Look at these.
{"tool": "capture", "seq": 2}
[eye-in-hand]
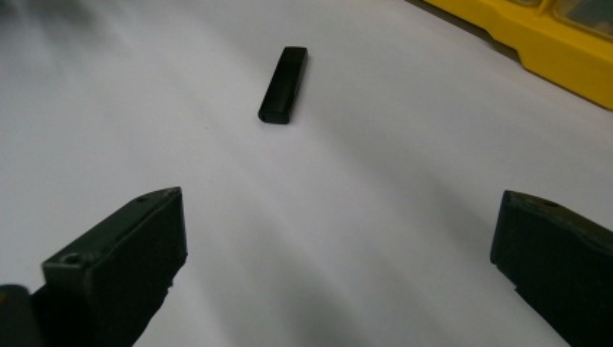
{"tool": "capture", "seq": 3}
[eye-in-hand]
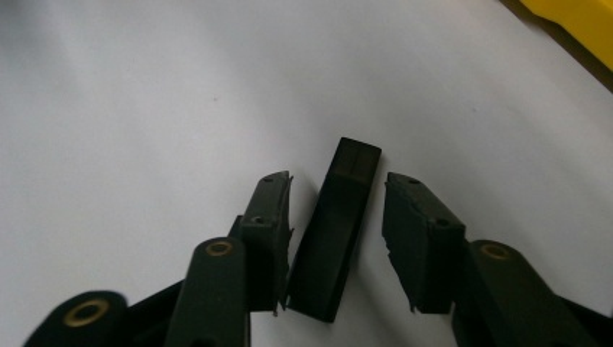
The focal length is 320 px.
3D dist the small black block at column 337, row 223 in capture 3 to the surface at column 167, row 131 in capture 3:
8 cm.
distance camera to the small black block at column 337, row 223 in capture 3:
10 cm.
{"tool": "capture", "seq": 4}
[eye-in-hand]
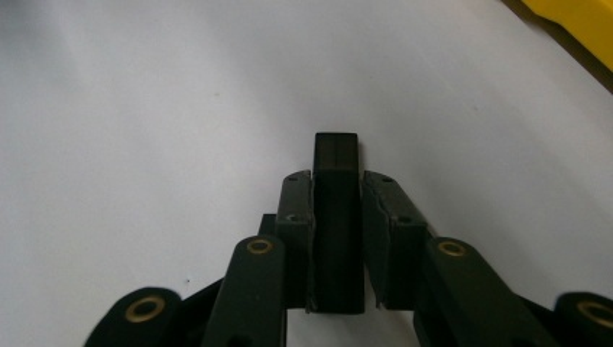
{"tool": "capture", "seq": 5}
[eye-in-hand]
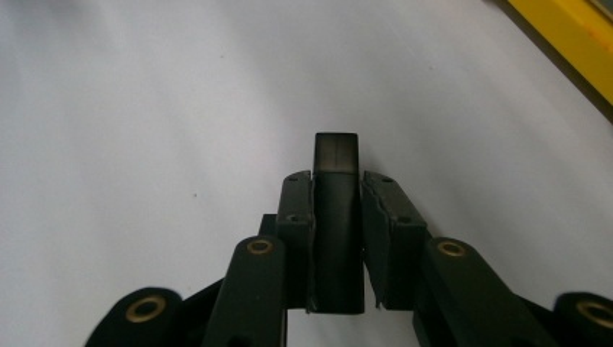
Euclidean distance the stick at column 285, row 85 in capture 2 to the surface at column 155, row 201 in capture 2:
13 cm.
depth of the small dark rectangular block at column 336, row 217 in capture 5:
9 cm.
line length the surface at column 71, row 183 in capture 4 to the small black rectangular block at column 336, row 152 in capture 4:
10 cm.
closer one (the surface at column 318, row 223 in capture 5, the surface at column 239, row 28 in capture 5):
The surface at column 318, row 223 in capture 5.
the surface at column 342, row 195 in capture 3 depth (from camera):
11 cm.
